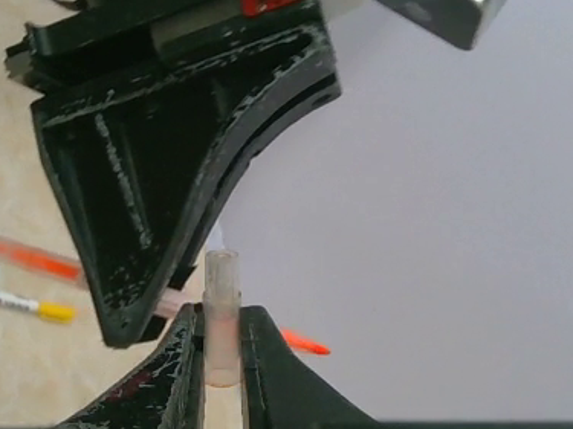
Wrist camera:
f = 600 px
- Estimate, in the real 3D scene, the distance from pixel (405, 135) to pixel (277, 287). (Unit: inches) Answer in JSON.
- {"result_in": 10.2}
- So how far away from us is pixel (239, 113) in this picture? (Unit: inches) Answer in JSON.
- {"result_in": 7.2}
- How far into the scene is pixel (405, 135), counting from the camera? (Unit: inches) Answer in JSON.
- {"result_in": 30.4}
